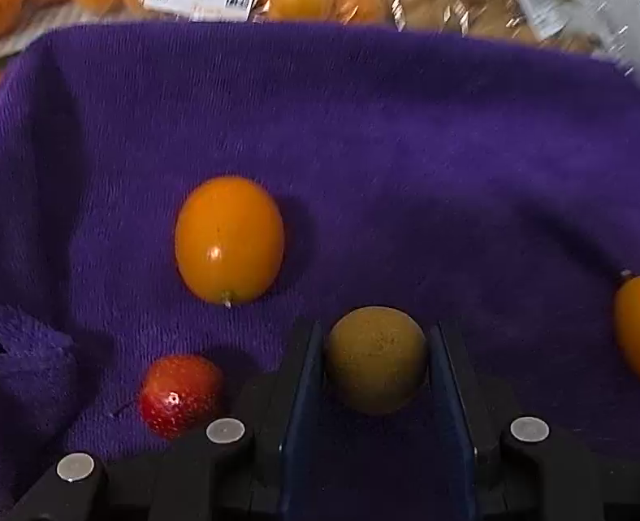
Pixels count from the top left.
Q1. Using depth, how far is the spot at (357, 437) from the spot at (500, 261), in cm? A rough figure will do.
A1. 8

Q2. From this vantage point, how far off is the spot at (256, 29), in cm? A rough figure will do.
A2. 17

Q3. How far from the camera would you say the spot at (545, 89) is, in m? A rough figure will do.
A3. 0.20

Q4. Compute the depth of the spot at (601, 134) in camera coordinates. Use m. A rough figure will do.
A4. 0.21

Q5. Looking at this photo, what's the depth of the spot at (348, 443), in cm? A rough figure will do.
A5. 13

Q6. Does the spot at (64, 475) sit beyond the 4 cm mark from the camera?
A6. Yes

